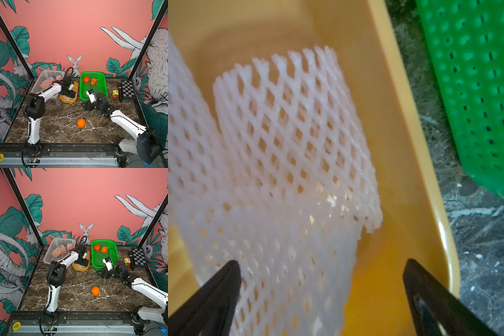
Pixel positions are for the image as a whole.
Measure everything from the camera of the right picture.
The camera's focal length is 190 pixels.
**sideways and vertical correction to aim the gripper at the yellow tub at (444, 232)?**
5.3 centimetres right, 2.7 centimetres up

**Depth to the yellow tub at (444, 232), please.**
8.0 centimetres

